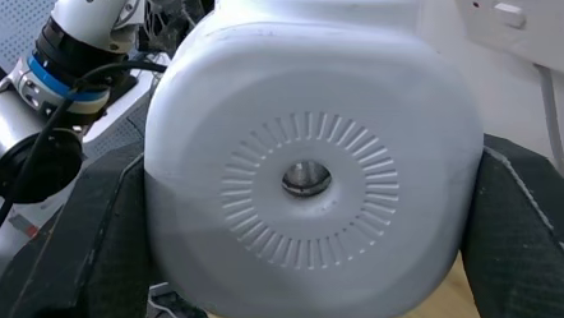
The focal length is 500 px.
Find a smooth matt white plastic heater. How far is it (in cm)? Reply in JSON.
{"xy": [313, 144], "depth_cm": 8.1}
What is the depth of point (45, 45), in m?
0.336
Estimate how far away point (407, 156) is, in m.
0.081
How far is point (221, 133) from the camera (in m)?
0.079
